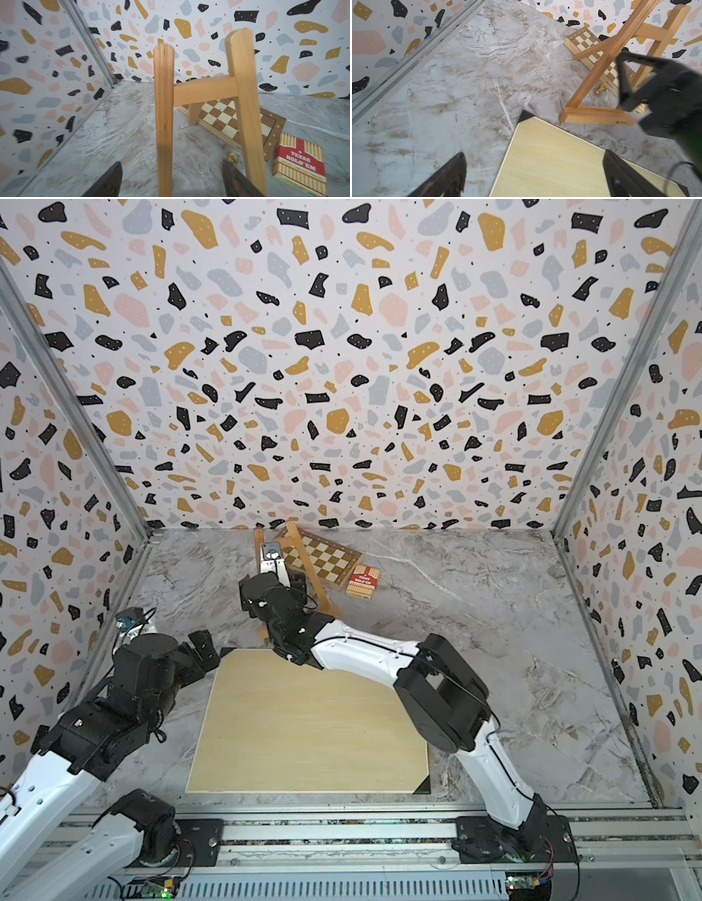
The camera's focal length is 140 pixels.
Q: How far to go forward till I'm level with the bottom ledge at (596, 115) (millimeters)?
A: 178 mm.
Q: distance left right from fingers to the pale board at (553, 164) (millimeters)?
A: Right 38 mm.
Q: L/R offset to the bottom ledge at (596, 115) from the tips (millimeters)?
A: Right 136 mm.
